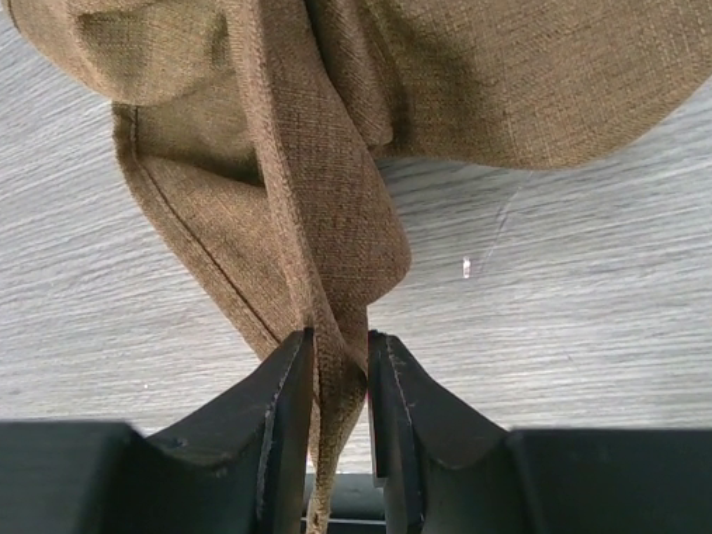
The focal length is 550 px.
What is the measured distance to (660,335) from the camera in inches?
7.52

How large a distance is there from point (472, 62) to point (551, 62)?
0.070 feet

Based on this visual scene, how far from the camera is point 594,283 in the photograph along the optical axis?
0.193 meters

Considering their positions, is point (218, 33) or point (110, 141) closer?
point (218, 33)

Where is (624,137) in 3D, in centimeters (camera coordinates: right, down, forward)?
(7.5, -3.6, 15.4)

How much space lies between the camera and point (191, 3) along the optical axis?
18.4 cm

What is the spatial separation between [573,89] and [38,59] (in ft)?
0.755

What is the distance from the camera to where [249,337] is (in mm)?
197

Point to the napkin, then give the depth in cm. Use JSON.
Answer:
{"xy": [462, 42], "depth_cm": 14.7}

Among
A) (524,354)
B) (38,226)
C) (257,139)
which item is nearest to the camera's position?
(257,139)

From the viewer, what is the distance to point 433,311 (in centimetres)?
22.0

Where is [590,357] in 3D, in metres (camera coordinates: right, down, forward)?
(0.087, 0.034, 0.203)

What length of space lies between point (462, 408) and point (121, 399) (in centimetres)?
27.3

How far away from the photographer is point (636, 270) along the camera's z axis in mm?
187

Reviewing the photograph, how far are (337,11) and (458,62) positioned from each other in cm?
3.5

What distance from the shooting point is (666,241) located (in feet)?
0.591

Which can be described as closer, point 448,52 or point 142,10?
point 448,52

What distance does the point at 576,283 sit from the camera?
195 mm
